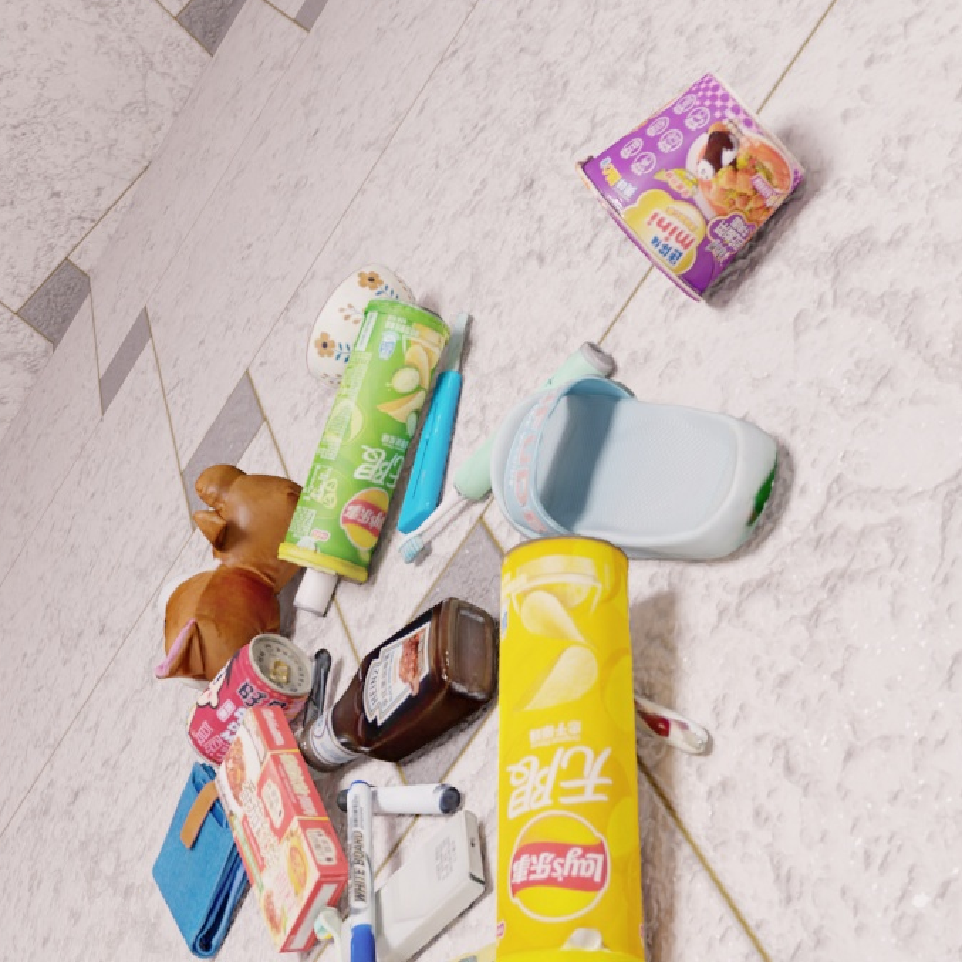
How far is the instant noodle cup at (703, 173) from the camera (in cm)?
77.2
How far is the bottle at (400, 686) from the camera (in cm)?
85.9
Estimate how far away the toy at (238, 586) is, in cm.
108.0
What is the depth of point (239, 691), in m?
0.969
